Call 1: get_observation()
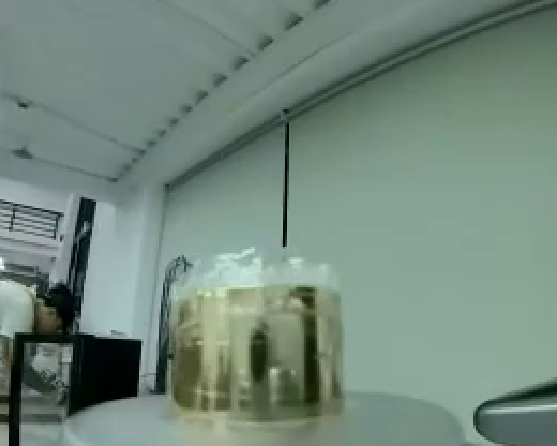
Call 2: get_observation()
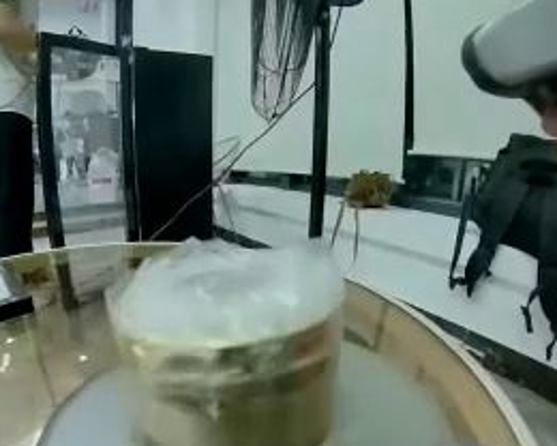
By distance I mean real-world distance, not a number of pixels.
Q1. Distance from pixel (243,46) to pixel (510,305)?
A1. 235 cm

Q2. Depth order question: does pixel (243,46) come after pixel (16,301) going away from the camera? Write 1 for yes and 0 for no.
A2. 1

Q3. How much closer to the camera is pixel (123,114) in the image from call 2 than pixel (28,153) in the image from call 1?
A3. 131 cm

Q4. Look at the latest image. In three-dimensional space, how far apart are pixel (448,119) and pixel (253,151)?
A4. 146 cm

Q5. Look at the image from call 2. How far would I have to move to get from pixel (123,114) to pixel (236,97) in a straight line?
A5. 140 cm

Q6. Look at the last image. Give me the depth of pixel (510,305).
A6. 84 cm

